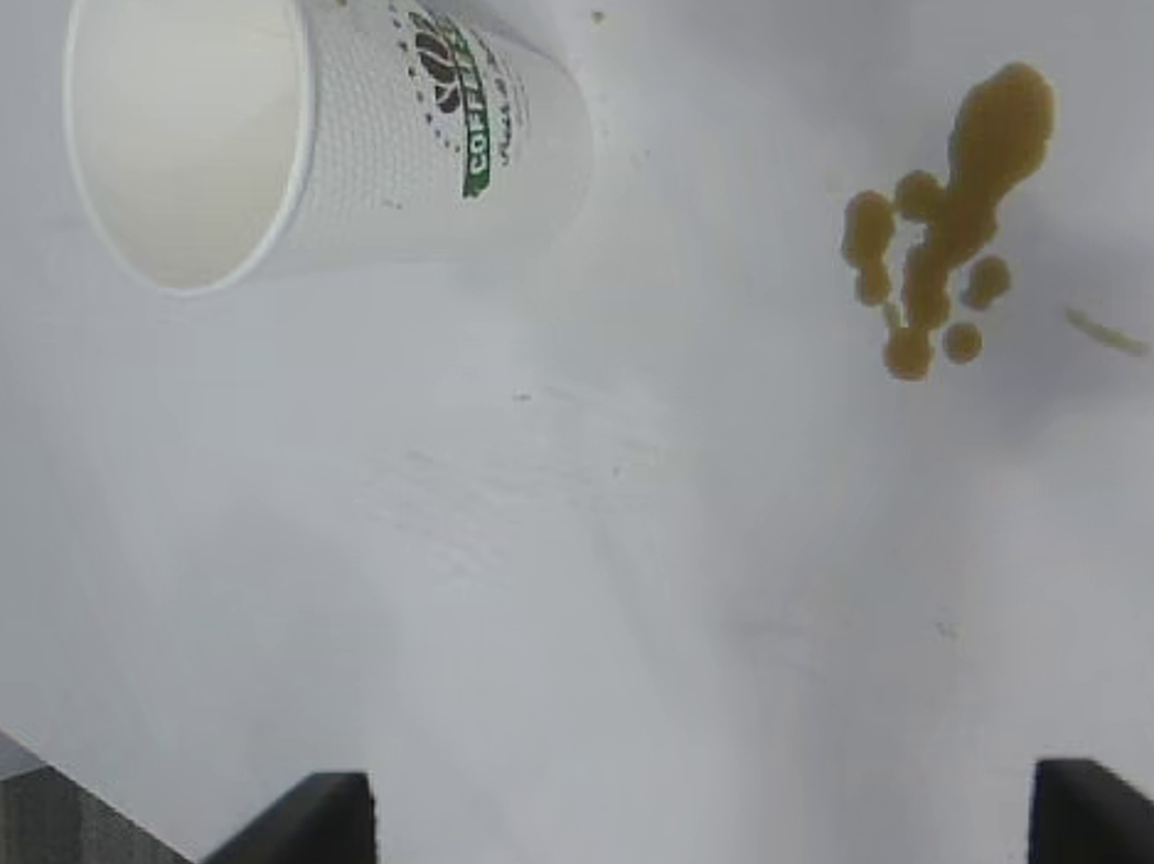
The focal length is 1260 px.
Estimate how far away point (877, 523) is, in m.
0.32
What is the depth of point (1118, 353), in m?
0.28
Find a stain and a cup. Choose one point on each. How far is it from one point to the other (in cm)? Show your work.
Stain: pixel (1103, 336), depth ≈ 28.4 cm
Cup: pixel (266, 121), depth ≈ 29.5 cm
Gap across the image ≈ 19.7 cm
Depth gap = 29.5 - 28.4 = 1.1 cm
Total distance = sqrt(gap across the image^2 + depth gap^2) = sqrt(19.7^2 + 1.1^2) = 19.7 cm
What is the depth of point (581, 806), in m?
0.38
